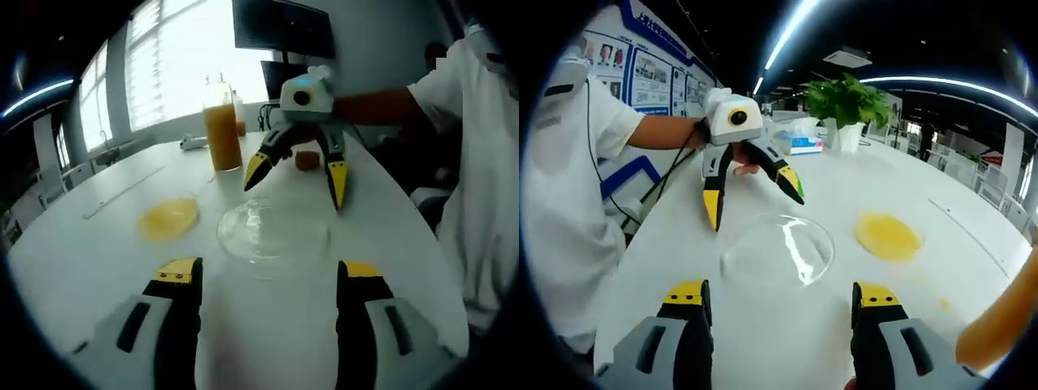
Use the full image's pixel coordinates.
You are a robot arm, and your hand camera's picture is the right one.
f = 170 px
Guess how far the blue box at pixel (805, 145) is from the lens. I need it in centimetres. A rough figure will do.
51 cm or so.
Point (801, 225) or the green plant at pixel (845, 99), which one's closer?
Point (801, 225), it seems.
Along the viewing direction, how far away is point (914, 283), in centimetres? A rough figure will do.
13 cm.
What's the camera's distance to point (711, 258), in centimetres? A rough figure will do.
The camera is 15 cm from point (711, 258).
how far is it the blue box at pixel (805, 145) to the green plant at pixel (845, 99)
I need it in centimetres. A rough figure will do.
Estimated: 22 cm.
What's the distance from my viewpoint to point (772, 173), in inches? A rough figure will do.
Roughly 9 in from the viewpoint.
